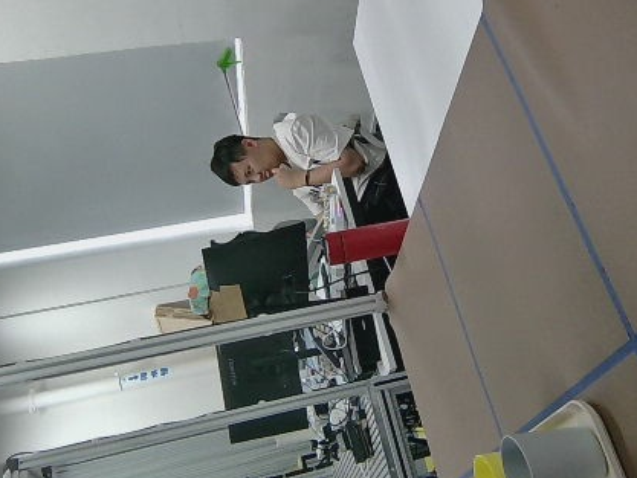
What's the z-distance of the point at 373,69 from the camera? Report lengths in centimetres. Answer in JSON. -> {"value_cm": 165.4}
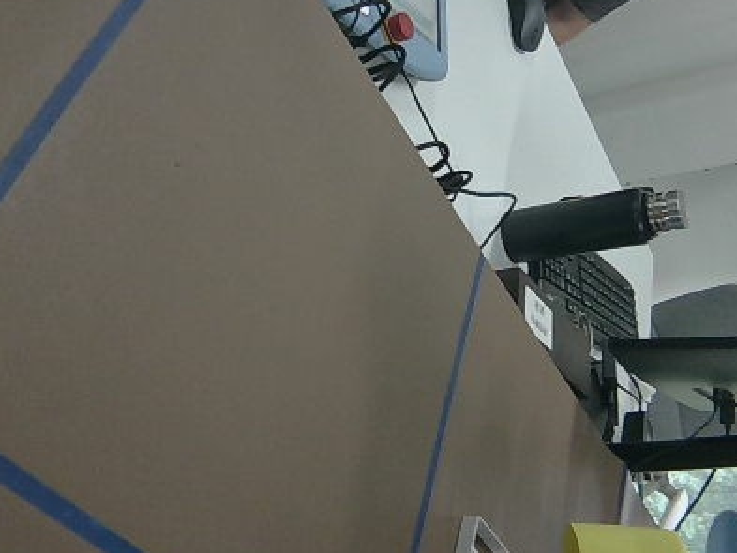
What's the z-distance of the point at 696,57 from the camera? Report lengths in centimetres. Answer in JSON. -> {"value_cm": 245.7}
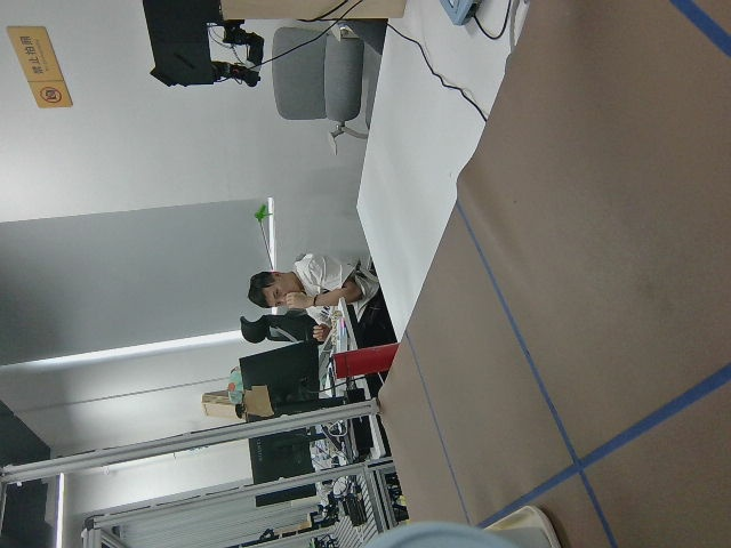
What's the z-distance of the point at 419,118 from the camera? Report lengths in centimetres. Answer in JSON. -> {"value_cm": 116.6}
